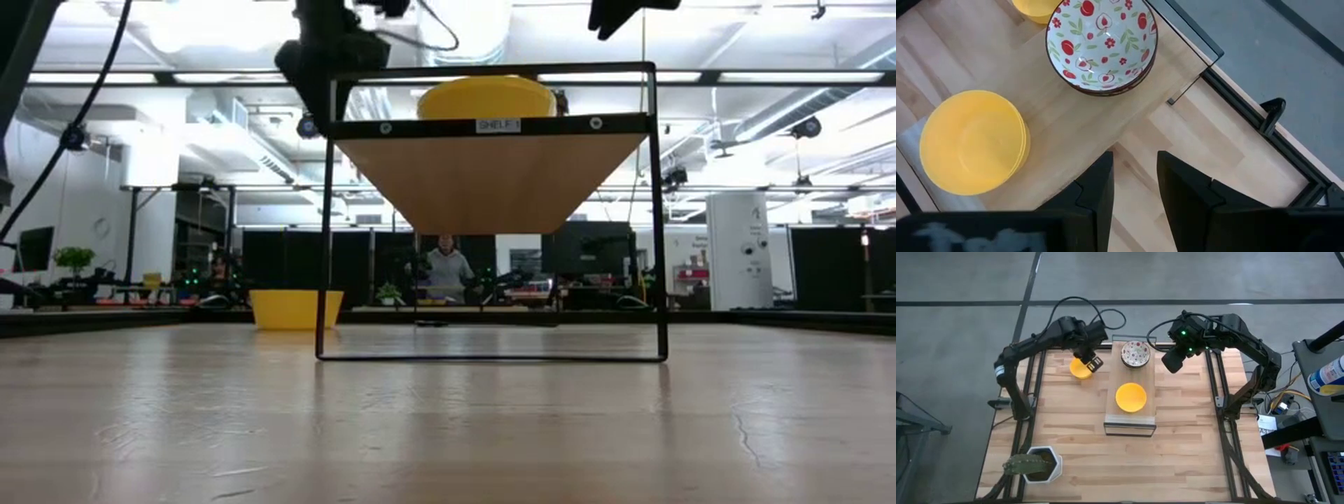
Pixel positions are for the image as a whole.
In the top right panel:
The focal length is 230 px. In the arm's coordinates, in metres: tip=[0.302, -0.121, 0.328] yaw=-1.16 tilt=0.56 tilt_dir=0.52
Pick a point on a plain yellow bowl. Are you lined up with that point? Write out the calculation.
Plain yellow bowl: pixel (973, 140)
Spot straight below the gripper: (1136, 169)
Error right in the picture ≈ -0.209 m
Error up in the picture ≈ 0.036 m
Picture right, in the arm's axes = (cos(yaw), sin(yaw)) = (cos(-1.16), sin(-1.16)) = (0.399, -0.917)
Picture up, in the arm's axes = (-sin(yaw), cos(yaw)) = (0.917, 0.399)
Move = error right * picture right + error up * picture up = -0.209 * (0.399, -0.917) + 0.036 * (0.917, 0.399) = (-0.050, 0.206) m
Target = tip + move = (0.302, -0.121) + (-0.050, 0.206) = (0.252, 0.085) m
Length of the move = sqrt((-0.050)^2 + 0.206^2) = 0.212 m
Lined up (within 0.02 m)? 0.212 >= 0.02, so no
